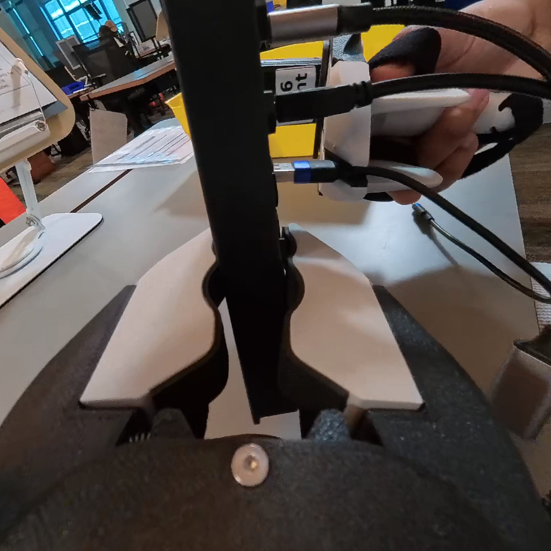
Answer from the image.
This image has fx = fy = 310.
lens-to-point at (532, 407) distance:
114 millimeters
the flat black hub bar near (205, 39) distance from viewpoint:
66 millimeters
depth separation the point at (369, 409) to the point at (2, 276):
317 millimeters
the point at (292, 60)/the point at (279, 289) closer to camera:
The point at (279, 289)
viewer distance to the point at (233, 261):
96 millimeters
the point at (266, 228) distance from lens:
92 millimeters
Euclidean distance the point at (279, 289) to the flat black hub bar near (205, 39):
71 millimeters
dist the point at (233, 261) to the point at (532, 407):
111 millimeters
